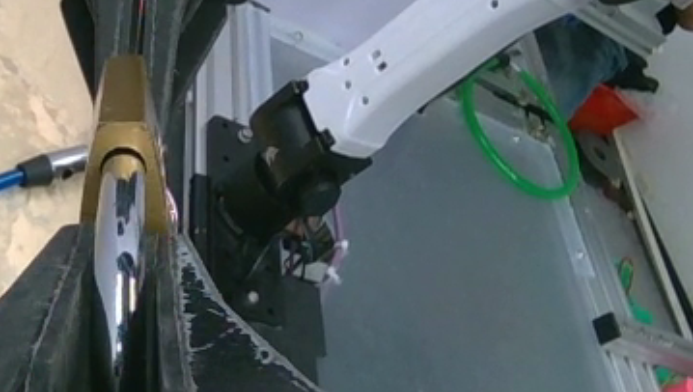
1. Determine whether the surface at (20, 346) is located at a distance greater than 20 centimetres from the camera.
no
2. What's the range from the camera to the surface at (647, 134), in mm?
3250 millimetres
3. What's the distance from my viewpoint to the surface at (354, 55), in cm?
61.6 centimetres
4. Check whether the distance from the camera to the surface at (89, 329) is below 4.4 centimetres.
no
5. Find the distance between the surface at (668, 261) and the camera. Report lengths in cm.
305.9 centimetres
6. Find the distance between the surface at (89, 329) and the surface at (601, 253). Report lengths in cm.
107.2 centimetres
